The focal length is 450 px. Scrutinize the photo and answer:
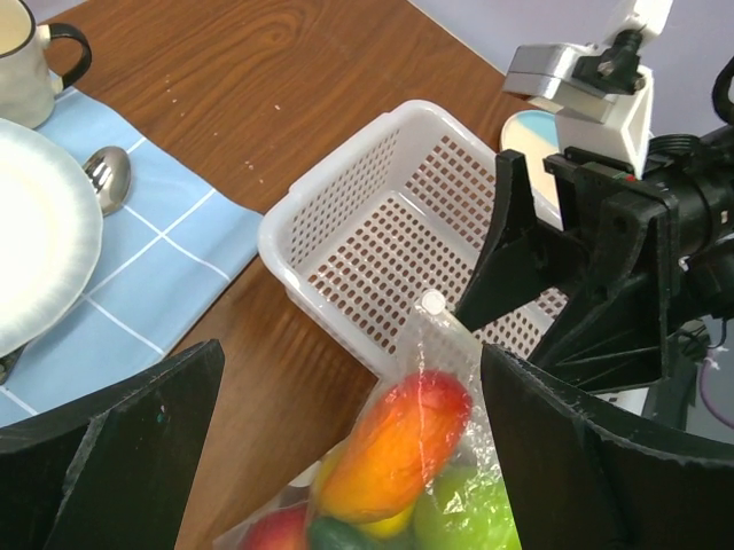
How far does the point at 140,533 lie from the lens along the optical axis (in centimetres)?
9.7

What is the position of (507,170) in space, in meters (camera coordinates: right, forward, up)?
(0.079, 0.265, 0.064)

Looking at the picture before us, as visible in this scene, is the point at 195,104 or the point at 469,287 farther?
the point at 195,104

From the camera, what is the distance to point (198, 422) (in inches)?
5.10

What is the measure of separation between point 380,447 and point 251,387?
157mm

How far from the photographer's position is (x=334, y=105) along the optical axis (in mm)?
552

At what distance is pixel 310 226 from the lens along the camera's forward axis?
1.320 feet

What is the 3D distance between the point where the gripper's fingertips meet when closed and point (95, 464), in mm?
80

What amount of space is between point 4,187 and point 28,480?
0.384 m

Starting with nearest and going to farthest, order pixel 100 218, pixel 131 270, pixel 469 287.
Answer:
pixel 469 287 → pixel 100 218 → pixel 131 270

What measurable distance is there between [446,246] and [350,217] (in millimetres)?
123

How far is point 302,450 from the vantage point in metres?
0.376

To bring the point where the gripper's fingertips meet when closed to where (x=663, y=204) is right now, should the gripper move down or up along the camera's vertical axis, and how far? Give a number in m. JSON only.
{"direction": "up", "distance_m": 0.054}

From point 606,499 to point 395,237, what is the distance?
1.417ft

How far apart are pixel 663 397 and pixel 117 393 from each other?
63.2 centimetres

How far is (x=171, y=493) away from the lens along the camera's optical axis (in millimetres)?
112

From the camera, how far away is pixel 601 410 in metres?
0.090

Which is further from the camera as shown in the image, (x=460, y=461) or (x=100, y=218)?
(x=100, y=218)

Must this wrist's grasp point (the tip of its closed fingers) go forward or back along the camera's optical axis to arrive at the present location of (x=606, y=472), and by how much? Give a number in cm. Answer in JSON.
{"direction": "back", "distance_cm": 7.7}

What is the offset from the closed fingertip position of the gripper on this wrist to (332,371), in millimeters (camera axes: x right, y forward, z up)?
(-31, 266, -62)

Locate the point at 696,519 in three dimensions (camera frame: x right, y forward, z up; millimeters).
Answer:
(40, 55, -30)

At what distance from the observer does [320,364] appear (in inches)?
16.24

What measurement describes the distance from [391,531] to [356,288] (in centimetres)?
23.3

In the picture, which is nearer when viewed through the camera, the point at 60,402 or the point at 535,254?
the point at 535,254

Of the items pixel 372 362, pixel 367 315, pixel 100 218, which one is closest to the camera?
pixel 372 362

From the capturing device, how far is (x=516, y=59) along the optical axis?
0.211 meters

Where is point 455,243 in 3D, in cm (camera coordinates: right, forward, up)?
(9.5, 52.4, 4.1)
